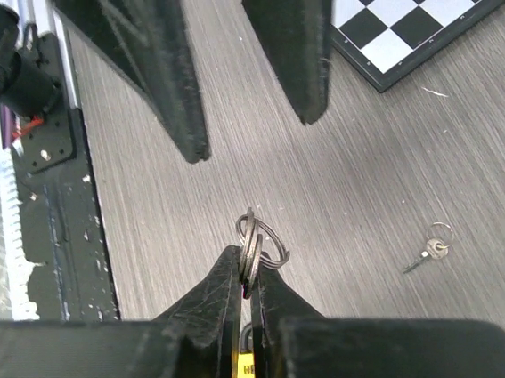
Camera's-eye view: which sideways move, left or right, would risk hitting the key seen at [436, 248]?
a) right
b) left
a
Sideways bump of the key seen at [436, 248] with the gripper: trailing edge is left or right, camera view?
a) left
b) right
a
